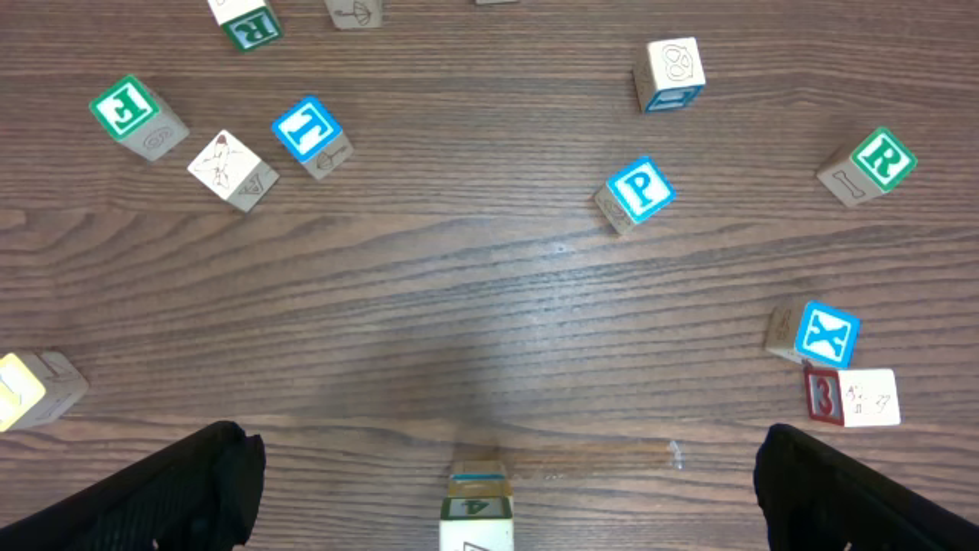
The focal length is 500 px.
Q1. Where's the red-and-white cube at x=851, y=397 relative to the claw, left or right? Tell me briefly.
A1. It's right for the red-and-white cube at x=851, y=397.

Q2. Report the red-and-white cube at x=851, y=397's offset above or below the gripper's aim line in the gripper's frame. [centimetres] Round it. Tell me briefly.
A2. The gripper should go 10 cm down.

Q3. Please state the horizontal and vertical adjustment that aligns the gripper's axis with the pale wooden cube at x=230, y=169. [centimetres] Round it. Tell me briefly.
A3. 14 cm left and 1 cm up.

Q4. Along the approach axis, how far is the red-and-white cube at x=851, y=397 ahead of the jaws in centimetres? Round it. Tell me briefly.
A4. About 14 cm.

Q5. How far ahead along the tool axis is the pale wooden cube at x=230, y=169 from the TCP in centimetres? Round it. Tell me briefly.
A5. 20 cm ahead.

